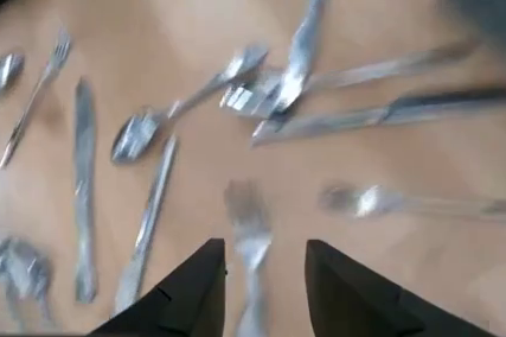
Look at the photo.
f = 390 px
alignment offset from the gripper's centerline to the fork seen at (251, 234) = right 0.5 cm, down 9.2 cm
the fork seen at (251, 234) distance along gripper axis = 19.3 cm
